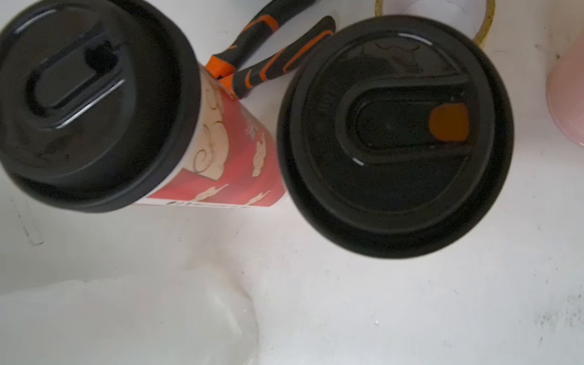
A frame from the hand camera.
Q: If I'm looking through this camera, how far away is point [73, 311] in inches? Round it. Digits only.
A: 15
Q: From where this photo was taken, how far away is point [483, 78] in inches? Round it. Digits only.
A: 4
Q: Camera distance of point [321, 62] in inches? Round it. Digits only.
A: 5
Q: the camera and point [413, 17] more than 2 inches apart? (yes/no)
A: Yes.
Q: Measure how far point [483, 78] and point [241, 259] are from each other. Give it in inches. Round it. Digits only.
A: 10
Q: please estimate depth for point [241, 259]
Give it in inches. Round it. Digits only.
A: 13
